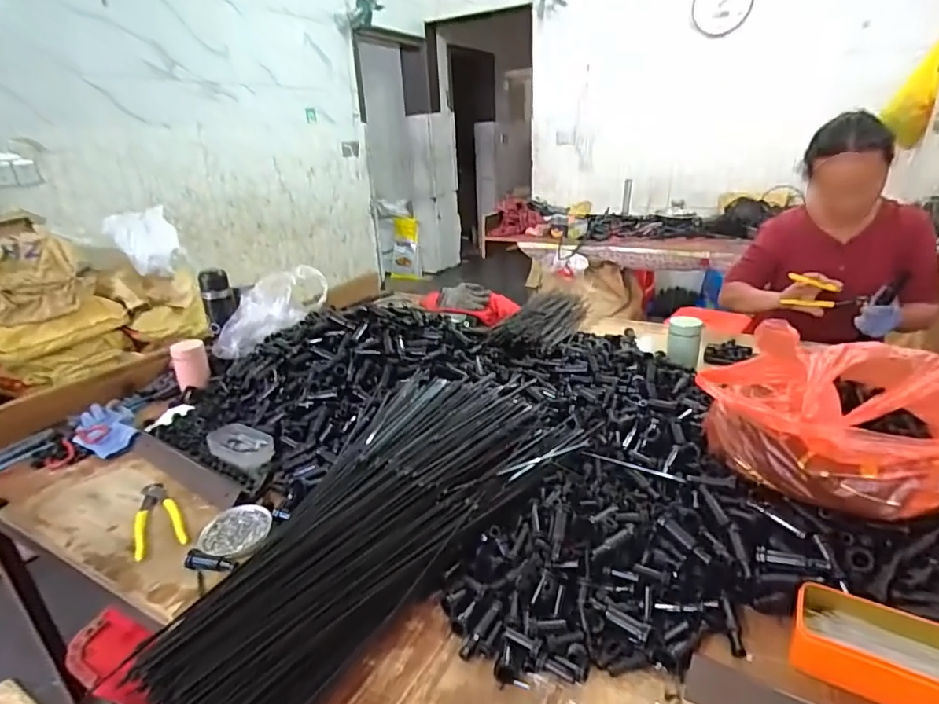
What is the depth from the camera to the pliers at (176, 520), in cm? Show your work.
Opposite edges: (145, 486), (145, 557)
Actual size parallel to the image plane ≈ 10.4 cm
Apparent size = 557 − 486 = 71 px
Focal length ≈ 520 px
Depth = focal length × actual size / apparent size = 520 × 10.4 / 71 = 76.2 cm
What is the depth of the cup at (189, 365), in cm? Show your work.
Opposite edges: (186, 339), (195, 388)
Actual size parallel to the image plane ≈ 10.8 cm
Apparent size = √((195 − 186)² + (388 − 339)²) = 50 px
Depth = focal length × actual size / apparent size = 520 × 10.8 / 50 = 112.3 cm
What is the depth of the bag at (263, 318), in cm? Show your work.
Opposite edges: (211, 348), (325, 276)
Actual size parallel to the image plane ≈ 30.0 cm
Apparent size = √((325 − 211)² + (348 − 276)²) = 135 px
Depth = focal length × actual size / apparent size = 520 × 30.0 / 135 = 115.6 cm
